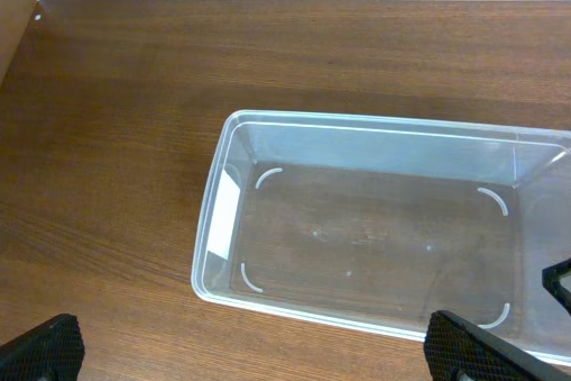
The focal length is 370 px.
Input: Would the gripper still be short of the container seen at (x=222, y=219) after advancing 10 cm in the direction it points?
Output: yes
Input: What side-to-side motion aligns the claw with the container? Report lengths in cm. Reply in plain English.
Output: About 3.5 cm to the left, I think.
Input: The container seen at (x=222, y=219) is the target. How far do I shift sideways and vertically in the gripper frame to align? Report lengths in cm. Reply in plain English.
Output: It's 3.5 cm to the left and 10.6 cm down in the gripper's frame.
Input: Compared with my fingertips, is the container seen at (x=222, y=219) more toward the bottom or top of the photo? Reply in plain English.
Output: The container seen at (x=222, y=219) is closer to the top edge than the fingertips.
